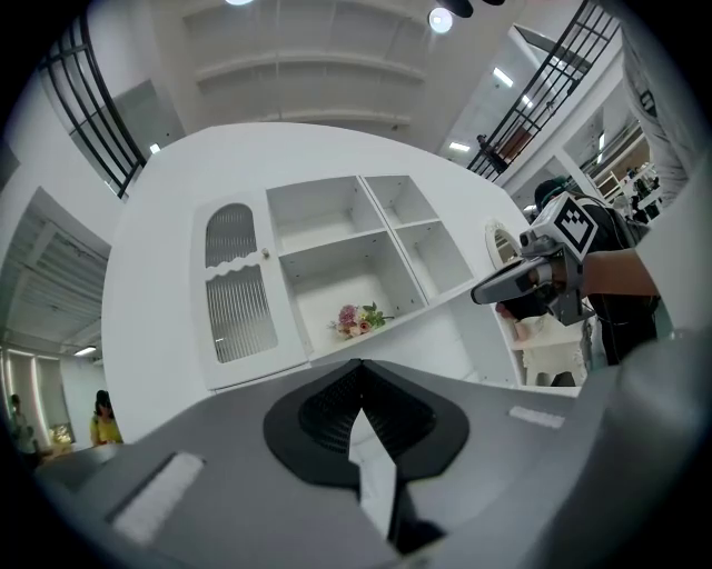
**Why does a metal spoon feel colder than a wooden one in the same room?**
Metal conducts heat away from your hand faster than wood does.

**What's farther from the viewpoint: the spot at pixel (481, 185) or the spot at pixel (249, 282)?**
Ranking the spot at pixel (481, 185) and the spot at pixel (249, 282) by depth, the farther comes out as the spot at pixel (481, 185).

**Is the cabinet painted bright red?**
No, it's white

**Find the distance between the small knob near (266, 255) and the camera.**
The camera's distance to the small knob near (266, 255) comes out to 45.8cm.

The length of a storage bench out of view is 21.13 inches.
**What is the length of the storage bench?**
21.13 inches

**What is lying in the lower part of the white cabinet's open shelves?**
A bunch of flowers

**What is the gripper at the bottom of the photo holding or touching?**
It doesn't appear to be holding any object.

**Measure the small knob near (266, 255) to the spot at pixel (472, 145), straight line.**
The small knob near (266, 255) and the spot at pixel (472, 145) are 632.9cm apart.

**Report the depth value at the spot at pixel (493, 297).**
The spot at pixel (493, 297) sits 18.1cm from the camera.

